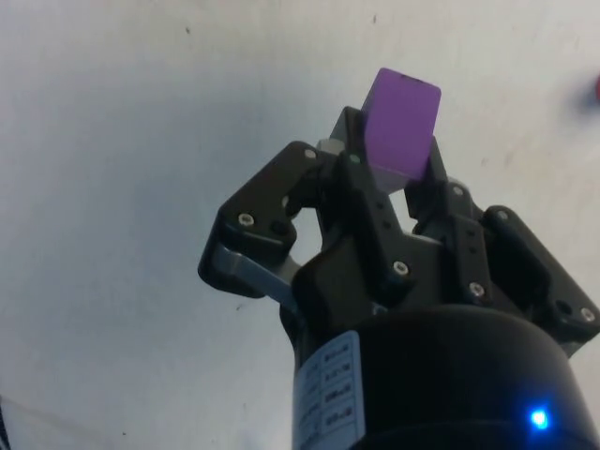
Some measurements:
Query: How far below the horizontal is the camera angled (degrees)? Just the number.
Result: 58
